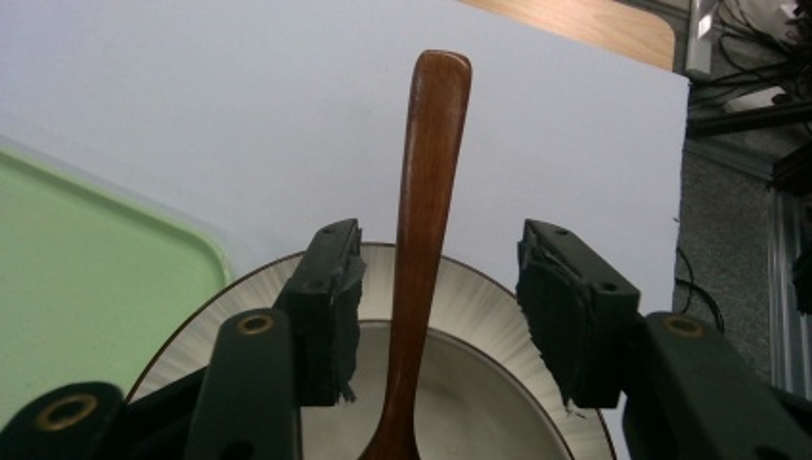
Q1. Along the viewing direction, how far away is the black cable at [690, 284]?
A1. 38.1 inches.

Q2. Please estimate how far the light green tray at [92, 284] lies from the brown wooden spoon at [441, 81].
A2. 7.3 inches.

